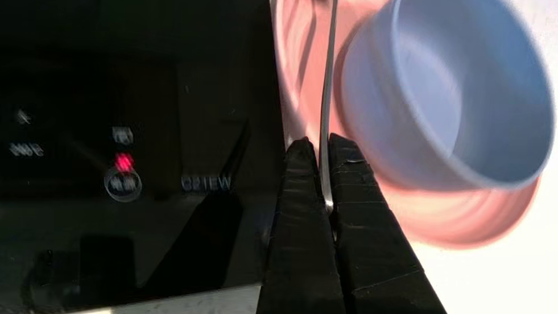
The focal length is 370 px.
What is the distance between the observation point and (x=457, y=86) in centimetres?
22.7

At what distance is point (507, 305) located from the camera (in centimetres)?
21.4

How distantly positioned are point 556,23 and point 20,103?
41.4 centimetres

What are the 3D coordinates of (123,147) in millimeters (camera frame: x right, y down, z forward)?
(-59, -3, 142)

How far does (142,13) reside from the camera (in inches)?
6.25

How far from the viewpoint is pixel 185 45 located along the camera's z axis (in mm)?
163

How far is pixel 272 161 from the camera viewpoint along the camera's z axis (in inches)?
6.58

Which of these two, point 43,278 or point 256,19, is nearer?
point 43,278

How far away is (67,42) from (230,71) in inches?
2.52

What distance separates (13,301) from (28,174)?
4.1 cm

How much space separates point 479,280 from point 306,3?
0.183 meters

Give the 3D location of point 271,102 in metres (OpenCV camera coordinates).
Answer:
(-0.004, -0.026, 0.175)

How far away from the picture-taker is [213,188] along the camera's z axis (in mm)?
152

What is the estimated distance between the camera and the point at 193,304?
141 millimetres

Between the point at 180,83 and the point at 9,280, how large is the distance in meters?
0.092

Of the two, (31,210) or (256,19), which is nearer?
(31,210)

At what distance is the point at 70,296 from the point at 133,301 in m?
0.020

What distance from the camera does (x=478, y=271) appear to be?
0.211 m

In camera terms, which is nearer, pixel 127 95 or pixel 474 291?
pixel 127 95

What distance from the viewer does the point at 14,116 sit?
0.130 m

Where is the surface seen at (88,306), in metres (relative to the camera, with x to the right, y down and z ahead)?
(-0.065, 0.051, 0.125)
